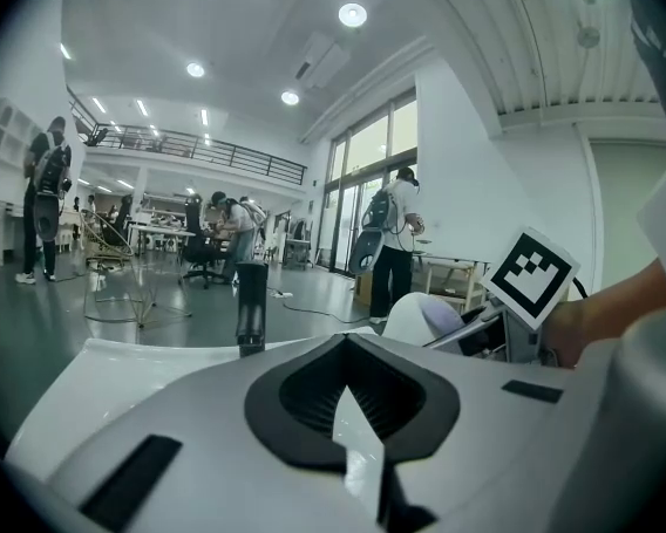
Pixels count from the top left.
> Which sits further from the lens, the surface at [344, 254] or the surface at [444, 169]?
the surface at [344, 254]
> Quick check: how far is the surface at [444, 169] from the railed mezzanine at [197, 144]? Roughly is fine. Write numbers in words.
six hundred thirty-eight centimetres
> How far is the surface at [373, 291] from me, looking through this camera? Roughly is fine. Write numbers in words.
one hundred seventy-one centimetres
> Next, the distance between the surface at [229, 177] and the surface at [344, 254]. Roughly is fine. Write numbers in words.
four hundred six centimetres
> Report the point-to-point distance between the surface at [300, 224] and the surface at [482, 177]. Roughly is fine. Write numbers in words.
four hundred sixty-four centimetres
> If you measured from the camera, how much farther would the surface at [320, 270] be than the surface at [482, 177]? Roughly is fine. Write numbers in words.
three hundred thirty-three centimetres
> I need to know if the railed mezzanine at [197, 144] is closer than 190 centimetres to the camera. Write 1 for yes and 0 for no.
0
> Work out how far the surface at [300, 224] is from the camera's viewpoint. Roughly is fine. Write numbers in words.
five hundred twenty-seven centimetres
